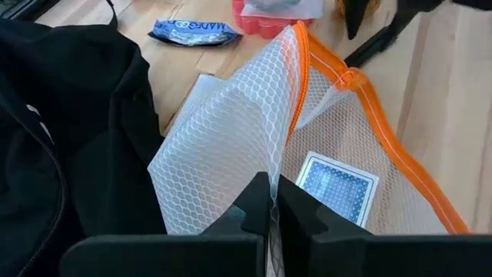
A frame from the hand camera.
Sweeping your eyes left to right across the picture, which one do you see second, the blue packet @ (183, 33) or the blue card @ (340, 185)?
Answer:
The blue card
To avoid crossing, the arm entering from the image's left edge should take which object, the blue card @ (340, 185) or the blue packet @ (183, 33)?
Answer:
The blue packet
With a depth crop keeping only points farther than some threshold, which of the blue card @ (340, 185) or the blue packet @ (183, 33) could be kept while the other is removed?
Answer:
The blue packet
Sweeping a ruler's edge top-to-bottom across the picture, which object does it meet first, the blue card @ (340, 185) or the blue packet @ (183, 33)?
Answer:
The blue packet
